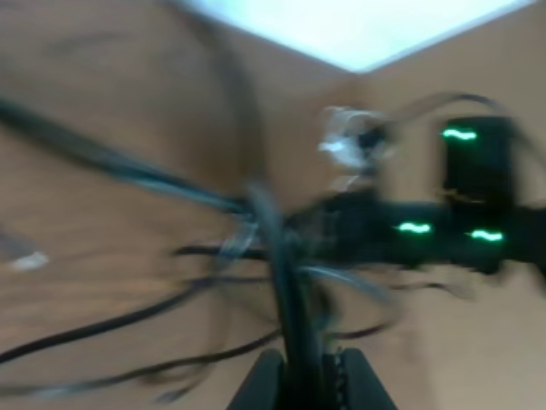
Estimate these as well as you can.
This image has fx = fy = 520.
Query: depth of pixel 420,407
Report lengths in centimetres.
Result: 95.4 centimetres
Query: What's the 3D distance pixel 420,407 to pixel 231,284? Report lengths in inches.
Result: 21.5 inches
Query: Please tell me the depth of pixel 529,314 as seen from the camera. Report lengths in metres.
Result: 0.888 metres
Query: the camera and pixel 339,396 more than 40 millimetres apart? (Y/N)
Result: Y
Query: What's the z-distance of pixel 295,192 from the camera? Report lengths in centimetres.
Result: 78.7 centimetres
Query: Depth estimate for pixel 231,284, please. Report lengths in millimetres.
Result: 621 millimetres
